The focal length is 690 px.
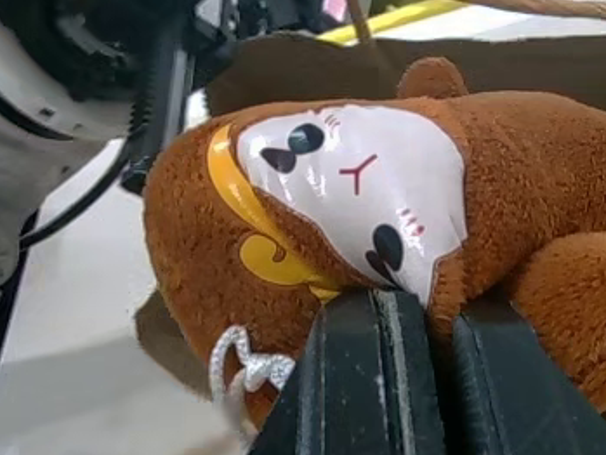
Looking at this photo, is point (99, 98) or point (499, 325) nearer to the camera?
point (499, 325)

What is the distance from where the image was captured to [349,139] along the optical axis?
99 mm

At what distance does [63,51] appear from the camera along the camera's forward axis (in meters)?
0.175

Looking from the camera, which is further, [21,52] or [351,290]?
[21,52]

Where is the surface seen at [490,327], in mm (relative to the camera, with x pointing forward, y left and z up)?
(74, -21, -11)

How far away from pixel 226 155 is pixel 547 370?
61 mm

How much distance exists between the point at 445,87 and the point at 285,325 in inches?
2.63

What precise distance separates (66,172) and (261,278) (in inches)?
5.75

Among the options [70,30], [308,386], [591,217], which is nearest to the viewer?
[308,386]

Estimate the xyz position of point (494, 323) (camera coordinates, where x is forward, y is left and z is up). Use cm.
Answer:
(7.5, -2.1, -1.1)

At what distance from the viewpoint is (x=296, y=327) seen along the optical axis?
0.105 metres

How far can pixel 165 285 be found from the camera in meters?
0.122

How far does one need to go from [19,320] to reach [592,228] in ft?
1.357

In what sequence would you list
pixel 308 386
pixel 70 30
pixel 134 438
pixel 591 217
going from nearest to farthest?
pixel 308 386 < pixel 591 217 < pixel 70 30 < pixel 134 438

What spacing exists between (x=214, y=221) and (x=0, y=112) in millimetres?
124

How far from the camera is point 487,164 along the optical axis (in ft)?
0.316

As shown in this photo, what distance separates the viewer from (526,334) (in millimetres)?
73

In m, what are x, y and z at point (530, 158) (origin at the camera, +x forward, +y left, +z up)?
(0.100, -0.034, 0.010)

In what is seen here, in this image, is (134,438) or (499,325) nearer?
(499,325)

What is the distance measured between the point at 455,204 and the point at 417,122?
16mm

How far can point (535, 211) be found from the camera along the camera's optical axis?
9.6 centimetres

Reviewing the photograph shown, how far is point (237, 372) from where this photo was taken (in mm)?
117

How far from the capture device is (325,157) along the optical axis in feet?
0.324
